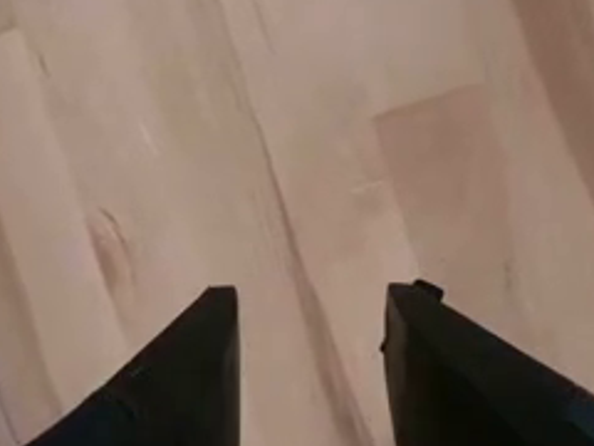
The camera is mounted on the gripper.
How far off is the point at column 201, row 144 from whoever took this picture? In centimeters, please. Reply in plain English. Close to 34.9 centimeters.
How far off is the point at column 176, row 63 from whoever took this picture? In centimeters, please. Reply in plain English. Close to 34.3 centimeters.
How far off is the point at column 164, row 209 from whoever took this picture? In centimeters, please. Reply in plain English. Close to 35.8 centimeters.
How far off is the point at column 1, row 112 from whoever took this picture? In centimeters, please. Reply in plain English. Close to 36.0 centimeters.
